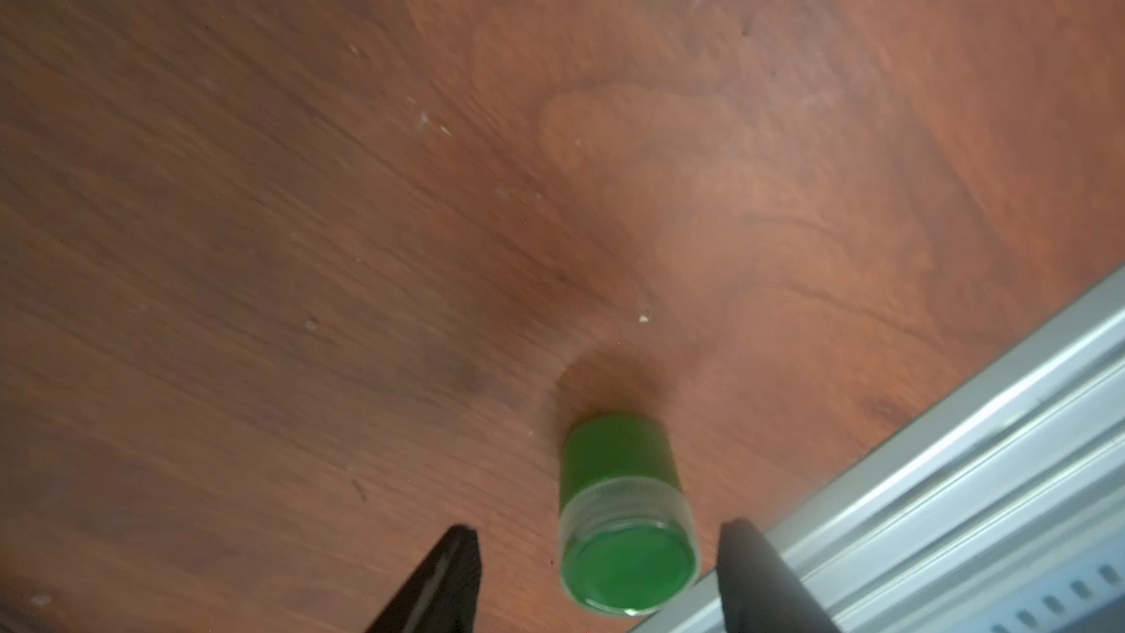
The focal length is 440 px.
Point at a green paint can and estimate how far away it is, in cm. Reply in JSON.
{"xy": [624, 515], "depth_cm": 10.0}
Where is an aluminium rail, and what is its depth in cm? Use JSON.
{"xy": [1004, 426], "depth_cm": 13.9}
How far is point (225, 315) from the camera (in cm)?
10.4
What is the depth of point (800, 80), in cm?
9.0
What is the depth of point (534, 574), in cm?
15.3
